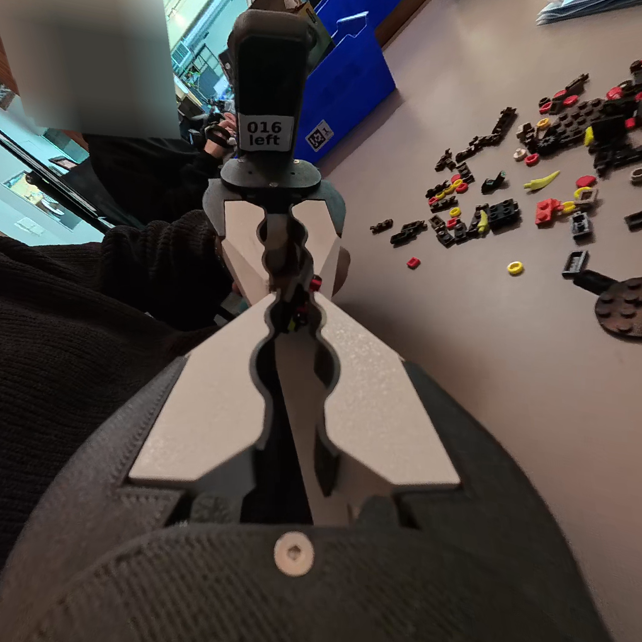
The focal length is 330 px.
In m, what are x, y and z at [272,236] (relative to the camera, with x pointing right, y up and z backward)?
(-0.036, 0.061, -0.239)

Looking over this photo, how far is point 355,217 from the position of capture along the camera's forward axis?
0.384 meters

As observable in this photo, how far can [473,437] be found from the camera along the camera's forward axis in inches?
2.95

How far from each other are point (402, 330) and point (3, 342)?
0.965 feet

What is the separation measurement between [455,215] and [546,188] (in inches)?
2.35

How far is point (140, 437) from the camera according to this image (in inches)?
2.70

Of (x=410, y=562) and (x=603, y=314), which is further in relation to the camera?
(x=603, y=314)

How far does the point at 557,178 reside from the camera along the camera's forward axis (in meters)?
0.235

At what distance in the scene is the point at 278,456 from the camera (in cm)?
24.7

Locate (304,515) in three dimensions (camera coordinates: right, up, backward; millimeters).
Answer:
(-11, -126, -216)

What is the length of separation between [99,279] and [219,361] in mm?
372

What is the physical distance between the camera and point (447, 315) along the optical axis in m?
0.227

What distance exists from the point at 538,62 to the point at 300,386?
36.6 centimetres

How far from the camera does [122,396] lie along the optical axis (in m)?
0.262

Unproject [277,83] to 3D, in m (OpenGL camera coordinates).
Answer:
(-0.028, 0.149, -0.208)

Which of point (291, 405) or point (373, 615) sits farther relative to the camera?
point (291, 405)

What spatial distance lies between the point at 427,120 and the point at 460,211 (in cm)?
19.2

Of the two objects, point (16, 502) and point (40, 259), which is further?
point (40, 259)

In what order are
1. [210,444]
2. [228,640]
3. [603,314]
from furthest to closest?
[603,314] > [210,444] > [228,640]

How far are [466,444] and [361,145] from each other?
0.507 meters

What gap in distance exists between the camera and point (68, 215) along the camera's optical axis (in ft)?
12.603

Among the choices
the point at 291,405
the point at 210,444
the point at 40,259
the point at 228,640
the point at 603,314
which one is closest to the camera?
the point at 228,640

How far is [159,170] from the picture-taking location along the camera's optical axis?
101.6cm
